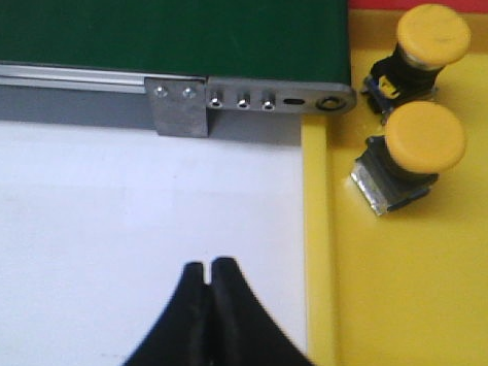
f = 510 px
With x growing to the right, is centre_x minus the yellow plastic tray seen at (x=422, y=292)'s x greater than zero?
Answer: no
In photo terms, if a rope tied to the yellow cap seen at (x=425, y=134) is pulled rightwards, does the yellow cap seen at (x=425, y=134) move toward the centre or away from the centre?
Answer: away from the centre
